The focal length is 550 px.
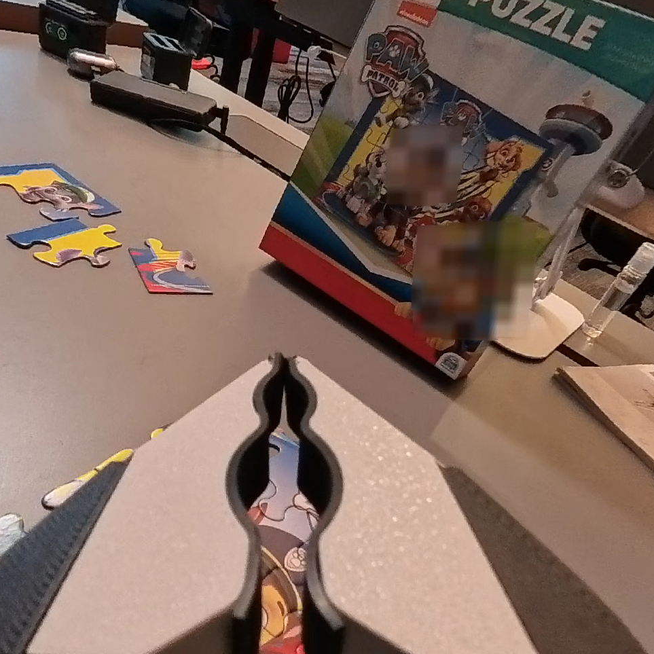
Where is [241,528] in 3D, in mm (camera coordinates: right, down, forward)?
(-13, 31, 77)

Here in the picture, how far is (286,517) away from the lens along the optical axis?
0.775ft

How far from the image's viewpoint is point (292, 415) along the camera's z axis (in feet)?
0.415

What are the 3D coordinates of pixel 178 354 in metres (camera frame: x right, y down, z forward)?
(-0.086, 0.019, 0.311)

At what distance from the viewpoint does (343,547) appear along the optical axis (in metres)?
0.075

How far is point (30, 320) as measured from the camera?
0.294 m

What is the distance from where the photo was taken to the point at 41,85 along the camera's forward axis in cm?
62.1

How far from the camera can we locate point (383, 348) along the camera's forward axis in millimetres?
393

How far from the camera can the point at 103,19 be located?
753 mm

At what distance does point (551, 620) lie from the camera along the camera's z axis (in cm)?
6.6

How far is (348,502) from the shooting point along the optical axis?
0.278ft
